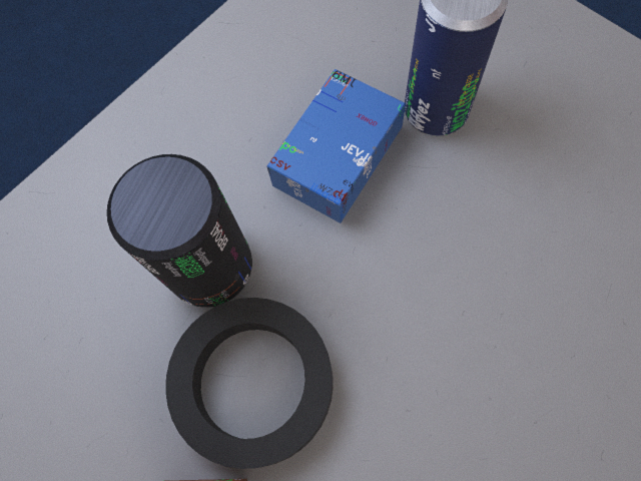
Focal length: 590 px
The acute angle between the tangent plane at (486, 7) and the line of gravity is 90 deg.
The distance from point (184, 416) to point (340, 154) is 21.2 centimeters.
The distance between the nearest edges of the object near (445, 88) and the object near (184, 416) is 17.8 centimeters.
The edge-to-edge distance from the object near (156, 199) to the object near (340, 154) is 4.7 centimeters.
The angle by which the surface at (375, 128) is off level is 0 deg.
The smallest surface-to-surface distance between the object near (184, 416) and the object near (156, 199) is 0.6 centimeters.
